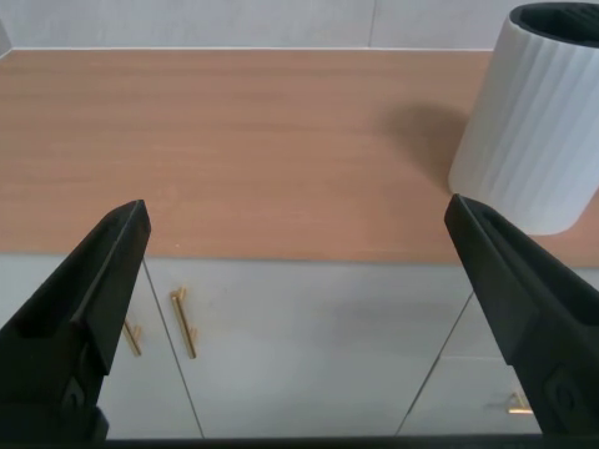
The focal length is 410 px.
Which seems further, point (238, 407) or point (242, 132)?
point (238, 407)

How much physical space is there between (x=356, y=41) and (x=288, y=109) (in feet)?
1.030

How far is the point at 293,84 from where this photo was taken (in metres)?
0.724

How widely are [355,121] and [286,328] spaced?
1.079ft

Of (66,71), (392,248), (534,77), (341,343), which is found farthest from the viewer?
(66,71)

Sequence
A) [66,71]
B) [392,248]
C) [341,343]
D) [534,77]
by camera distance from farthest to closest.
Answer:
[66,71], [341,343], [392,248], [534,77]

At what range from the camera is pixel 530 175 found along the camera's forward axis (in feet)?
1.345

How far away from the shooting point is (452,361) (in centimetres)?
64.6

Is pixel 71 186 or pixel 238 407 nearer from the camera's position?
pixel 71 186

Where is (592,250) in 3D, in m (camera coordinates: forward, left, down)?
(0.458, -0.315, 0.028)

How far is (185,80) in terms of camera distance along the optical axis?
2.386 feet

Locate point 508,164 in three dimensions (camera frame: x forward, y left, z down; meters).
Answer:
(0.418, -0.206, -0.060)

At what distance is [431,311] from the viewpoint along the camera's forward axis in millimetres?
529

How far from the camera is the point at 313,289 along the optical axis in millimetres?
479

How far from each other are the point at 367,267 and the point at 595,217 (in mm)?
285

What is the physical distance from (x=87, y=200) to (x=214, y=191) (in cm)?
15.7

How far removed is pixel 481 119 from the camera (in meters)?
0.429

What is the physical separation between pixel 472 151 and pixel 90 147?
0.501 meters

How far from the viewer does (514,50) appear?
14.74 inches

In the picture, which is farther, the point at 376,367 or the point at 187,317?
the point at 376,367

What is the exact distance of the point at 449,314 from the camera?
53.9 cm

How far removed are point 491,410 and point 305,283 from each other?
2.019 ft

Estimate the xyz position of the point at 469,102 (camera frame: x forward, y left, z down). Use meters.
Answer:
(0.692, -0.279, -0.202)
